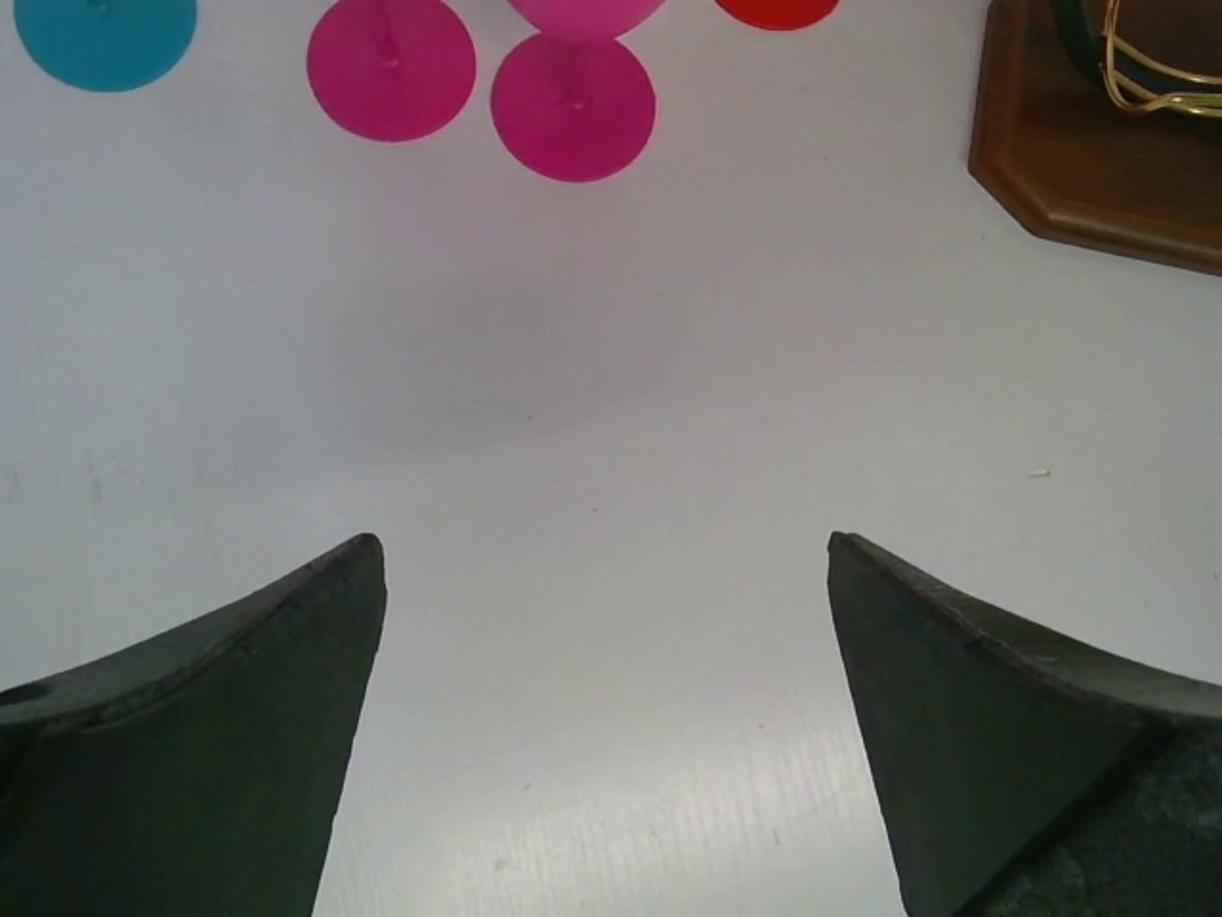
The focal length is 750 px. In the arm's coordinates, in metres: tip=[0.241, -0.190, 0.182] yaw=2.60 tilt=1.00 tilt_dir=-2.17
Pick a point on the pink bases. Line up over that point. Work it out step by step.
Pink bases: pixel (575, 106)
Going straight down, the gripper lands at: (575, 551)
Gap right in the picture ≈ -0.001 m
Gap up in the picture ≈ 0.201 m
Picture right, in the arm's axes = (cos(yaw), sin(yaw)) = (cos(2.60), sin(2.60)) = (-0.857, 0.516)
Picture up, in the arm's axes = (-sin(yaw), cos(yaw)) = (-0.516, -0.857)
Move = gap right × picture right + gap up × picture up = -0.001 × (-0.857, 0.516) + 0.201 × (-0.516, -0.857) = (-0.103, -0.173) m
New position = tip + move = (0.241, -0.190) + (-0.103, -0.173) = (0.138, -0.363) m
Length of the move = √((-0.103)² + (-0.173)²) = 0.201 m
Lined up already (within 0.02 m)? 0.201 ≥ 0.02, so no
